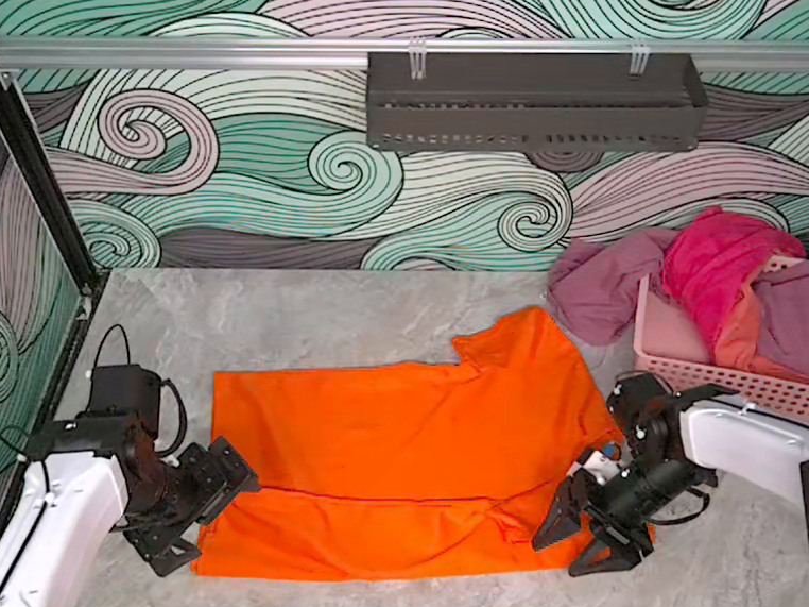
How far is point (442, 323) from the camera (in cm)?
118.1
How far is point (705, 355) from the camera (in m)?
1.101
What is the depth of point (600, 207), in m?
1.190
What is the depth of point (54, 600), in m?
0.472
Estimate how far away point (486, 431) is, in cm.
104.7
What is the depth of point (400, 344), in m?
1.151
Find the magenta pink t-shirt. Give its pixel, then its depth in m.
(713, 259), 1.089 m
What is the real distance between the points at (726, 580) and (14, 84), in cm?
109.7
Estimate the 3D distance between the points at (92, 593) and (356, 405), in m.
0.396
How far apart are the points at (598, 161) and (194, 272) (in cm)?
65.9
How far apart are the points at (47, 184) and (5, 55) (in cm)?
19.8
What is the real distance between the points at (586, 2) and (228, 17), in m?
0.437
